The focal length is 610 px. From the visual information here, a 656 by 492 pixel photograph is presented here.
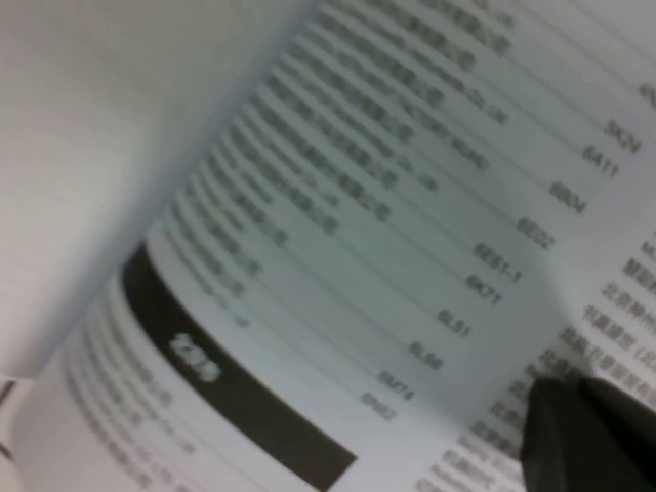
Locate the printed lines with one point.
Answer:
[359, 205]

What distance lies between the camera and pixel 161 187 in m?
0.177
